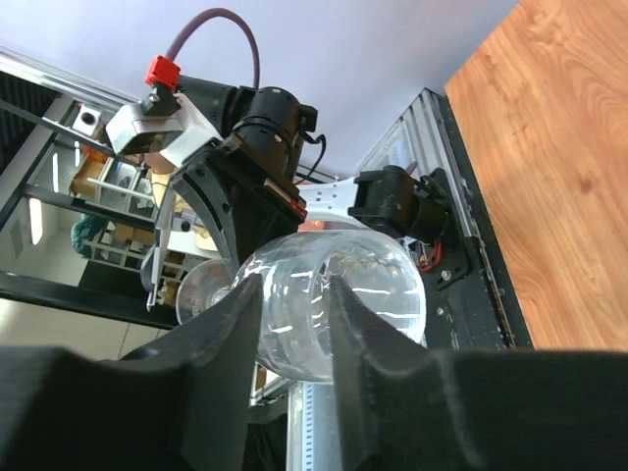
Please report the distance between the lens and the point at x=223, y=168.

28.5cm

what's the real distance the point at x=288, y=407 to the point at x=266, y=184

73.8cm

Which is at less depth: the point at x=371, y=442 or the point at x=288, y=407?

the point at x=371, y=442

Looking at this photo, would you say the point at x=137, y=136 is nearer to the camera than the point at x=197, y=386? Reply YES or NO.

NO

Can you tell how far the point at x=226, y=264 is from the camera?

30.3cm

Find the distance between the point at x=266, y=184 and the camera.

30.2cm

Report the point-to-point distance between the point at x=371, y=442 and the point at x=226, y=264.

25.5cm

